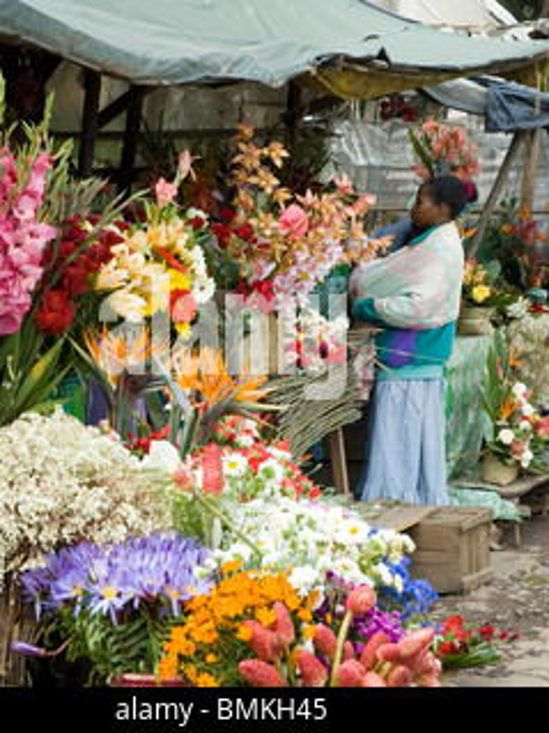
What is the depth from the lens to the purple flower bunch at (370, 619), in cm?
379.3
